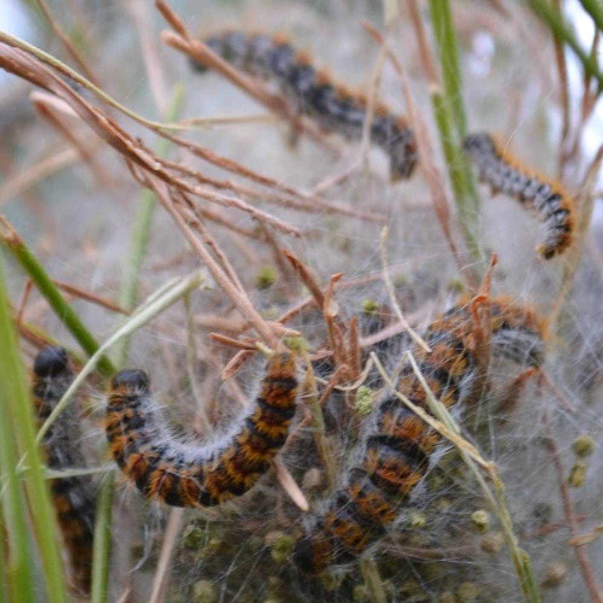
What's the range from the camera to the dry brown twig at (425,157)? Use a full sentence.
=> The dry brown twig at (425,157) lies at roughly 0.125 m from the camera.
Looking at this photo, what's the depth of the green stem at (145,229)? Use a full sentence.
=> The green stem at (145,229) sits 0.125 m from the camera.
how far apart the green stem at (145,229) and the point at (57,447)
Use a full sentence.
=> The 3D distance between the green stem at (145,229) and the point at (57,447) comes to 0.025 m.
